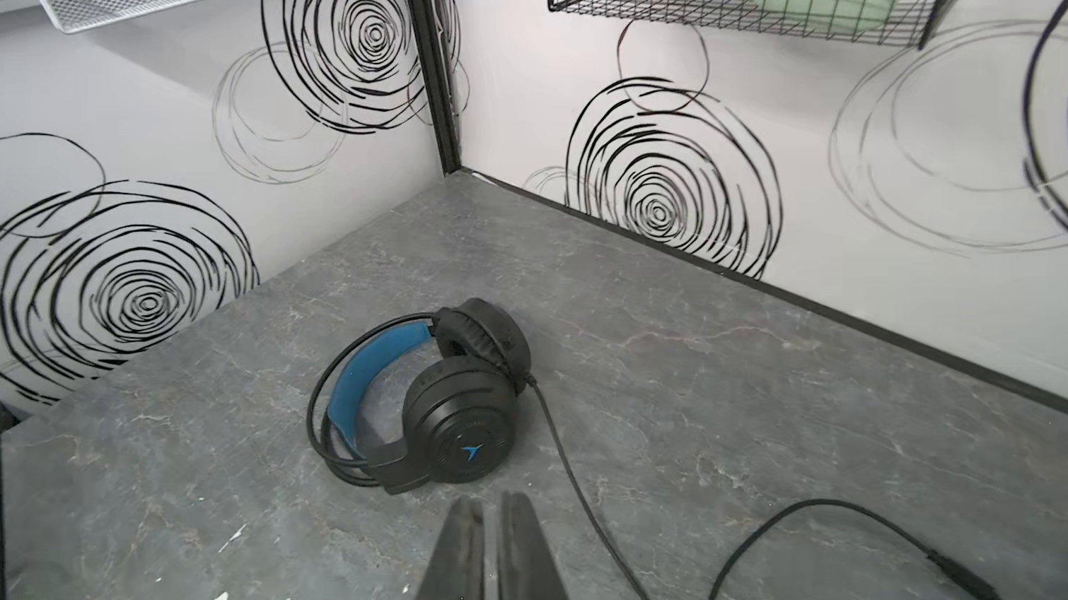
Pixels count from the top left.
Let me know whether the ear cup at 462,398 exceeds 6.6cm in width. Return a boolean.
true
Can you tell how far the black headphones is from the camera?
about 37.7cm
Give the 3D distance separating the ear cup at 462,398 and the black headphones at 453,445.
about 3.7cm
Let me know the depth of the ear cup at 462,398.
about 37.3cm
